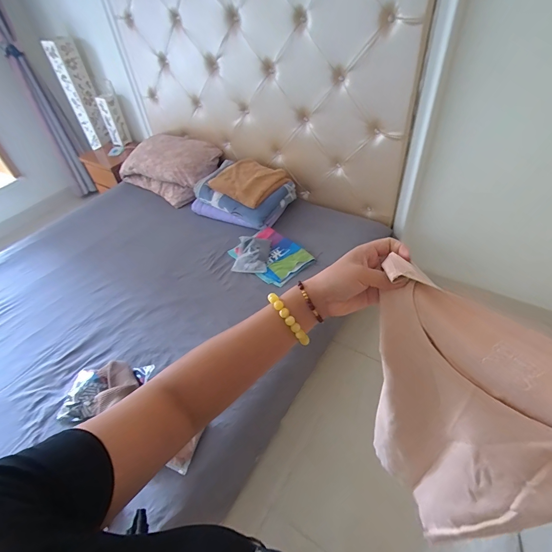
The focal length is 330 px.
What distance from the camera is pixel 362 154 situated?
5.259 ft

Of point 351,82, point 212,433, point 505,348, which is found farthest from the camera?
point 351,82

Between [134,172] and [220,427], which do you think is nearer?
[220,427]

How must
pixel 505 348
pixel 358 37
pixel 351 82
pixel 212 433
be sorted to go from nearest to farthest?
pixel 505 348
pixel 212 433
pixel 358 37
pixel 351 82

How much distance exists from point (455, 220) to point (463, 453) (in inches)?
57.67

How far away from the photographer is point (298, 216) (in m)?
1.968

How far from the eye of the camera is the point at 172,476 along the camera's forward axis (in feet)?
3.213

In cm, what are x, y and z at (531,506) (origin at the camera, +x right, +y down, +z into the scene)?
(29.2, 26.5, 38.2)

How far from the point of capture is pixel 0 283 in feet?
5.911

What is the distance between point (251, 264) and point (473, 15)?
122.9 cm

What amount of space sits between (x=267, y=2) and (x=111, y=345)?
1.561m

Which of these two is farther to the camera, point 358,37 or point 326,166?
point 326,166

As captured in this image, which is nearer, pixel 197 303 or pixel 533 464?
pixel 533 464

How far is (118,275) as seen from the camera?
1735 mm

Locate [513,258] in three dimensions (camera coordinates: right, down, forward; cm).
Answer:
(116.4, -8.7, 163.2)

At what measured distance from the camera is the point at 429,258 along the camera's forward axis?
1792 millimetres

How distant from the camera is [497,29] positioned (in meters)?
1.145

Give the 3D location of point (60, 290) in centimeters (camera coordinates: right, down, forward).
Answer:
(-110.2, 7.6, 170.5)

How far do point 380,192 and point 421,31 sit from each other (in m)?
0.667

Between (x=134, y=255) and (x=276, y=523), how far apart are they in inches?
56.10

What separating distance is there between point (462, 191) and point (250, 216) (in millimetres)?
1031

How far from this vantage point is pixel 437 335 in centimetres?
39.2

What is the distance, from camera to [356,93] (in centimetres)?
142.4
